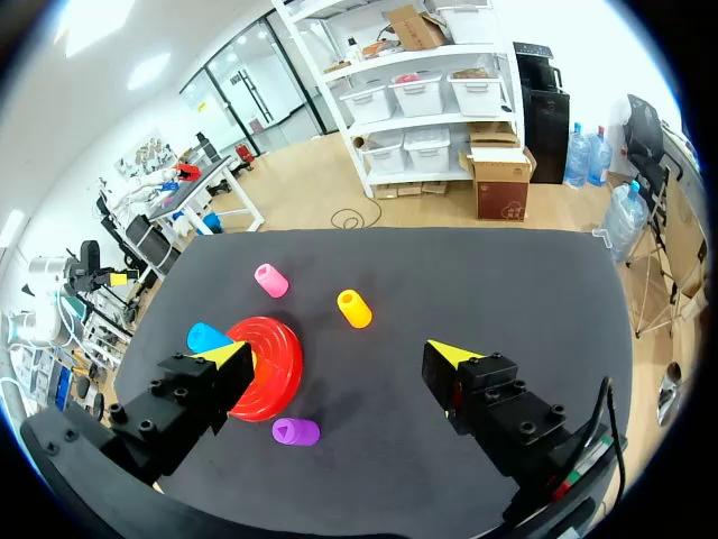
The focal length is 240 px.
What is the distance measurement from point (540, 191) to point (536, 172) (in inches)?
5.53

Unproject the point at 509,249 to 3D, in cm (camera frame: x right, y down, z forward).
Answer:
(24.8, -1.9, 29.7)

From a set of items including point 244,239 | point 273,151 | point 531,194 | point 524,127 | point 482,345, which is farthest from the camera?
point 273,151

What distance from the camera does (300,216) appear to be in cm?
201.5

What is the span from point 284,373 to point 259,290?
204mm

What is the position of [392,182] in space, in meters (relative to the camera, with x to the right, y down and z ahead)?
(0.339, -0.583, 1.645)

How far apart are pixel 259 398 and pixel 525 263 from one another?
422 mm

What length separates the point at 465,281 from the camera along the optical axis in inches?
11.81

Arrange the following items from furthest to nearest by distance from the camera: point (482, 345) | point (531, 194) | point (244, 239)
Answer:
point (531, 194) > point (244, 239) > point (482, 345)

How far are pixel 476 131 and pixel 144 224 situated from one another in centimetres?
221.4

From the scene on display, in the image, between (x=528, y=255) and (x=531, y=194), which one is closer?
(x=528, y=255)

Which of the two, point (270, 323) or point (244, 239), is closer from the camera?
point (270, 323)

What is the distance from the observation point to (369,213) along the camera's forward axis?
168.8cm

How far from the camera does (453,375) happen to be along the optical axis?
2.95 inches

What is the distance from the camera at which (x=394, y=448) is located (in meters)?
0.20

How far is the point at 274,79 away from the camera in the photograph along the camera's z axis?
2.73m

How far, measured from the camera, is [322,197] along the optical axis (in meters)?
2.08

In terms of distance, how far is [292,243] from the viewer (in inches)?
19.65

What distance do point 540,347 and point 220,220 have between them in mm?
3107

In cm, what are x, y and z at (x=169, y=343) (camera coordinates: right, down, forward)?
(-44.4, 20.4, 45.4)

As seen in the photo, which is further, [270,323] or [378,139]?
[378,139]

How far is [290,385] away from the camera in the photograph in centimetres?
27.9

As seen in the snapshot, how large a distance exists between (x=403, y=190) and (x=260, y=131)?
3147mm
